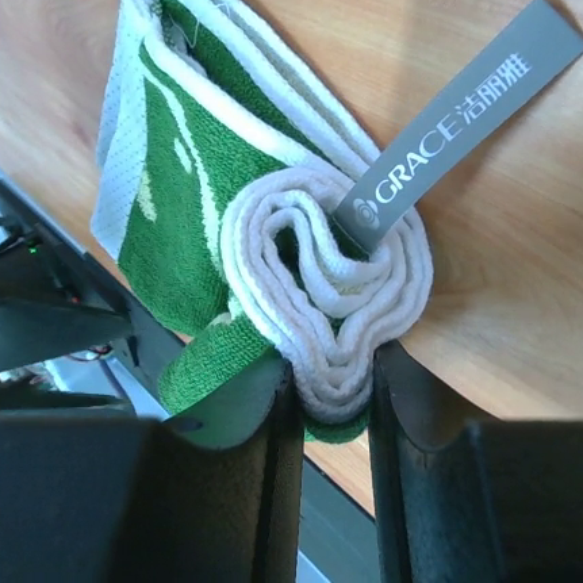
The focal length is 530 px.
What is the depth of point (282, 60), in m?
0.13
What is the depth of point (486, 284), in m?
0.13
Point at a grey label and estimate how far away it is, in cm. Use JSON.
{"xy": [539, 42], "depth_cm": 8.8}
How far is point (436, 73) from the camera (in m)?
0.11
